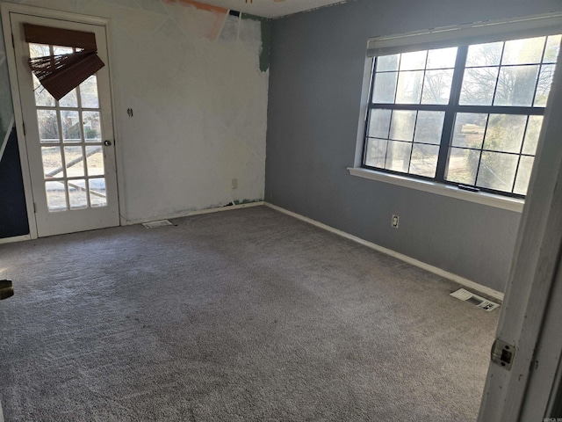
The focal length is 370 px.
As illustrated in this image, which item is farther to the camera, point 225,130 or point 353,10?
point 225,130

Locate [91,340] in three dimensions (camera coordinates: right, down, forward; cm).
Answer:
(-111, 76, 215)

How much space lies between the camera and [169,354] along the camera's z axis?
205 cm

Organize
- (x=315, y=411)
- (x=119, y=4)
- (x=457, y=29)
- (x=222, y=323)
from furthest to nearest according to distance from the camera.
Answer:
1. (x=119, y=4)
2. (x=457, y=29)
3. (x=222, y=323)
4. (x=315, y=411)

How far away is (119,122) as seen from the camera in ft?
12.5

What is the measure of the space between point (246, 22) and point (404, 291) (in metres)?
3.56

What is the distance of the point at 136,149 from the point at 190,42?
1.33 m

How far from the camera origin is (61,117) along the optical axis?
3.48m

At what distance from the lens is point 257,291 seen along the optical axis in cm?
279

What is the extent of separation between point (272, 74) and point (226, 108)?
786 mm

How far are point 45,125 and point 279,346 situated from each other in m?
2.99

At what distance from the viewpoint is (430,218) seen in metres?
3.22

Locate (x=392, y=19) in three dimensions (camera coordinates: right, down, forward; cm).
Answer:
(99, -169, 325)

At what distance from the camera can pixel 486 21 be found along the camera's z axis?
104 inches

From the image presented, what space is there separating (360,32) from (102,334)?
3360 mm

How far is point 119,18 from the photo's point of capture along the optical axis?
3588 mm

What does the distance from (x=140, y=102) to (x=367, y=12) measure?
96.6 inches

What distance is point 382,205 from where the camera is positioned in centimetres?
361

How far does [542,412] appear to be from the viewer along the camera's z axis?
1.83ft

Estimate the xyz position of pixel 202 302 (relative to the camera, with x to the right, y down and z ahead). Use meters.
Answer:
(-0.56, 0.65, 2.60)

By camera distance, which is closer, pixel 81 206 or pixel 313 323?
pixel 313 323

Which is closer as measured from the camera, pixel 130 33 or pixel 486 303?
pixel 486 303

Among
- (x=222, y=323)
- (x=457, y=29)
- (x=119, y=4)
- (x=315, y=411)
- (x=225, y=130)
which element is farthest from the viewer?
(x=225, y=130)
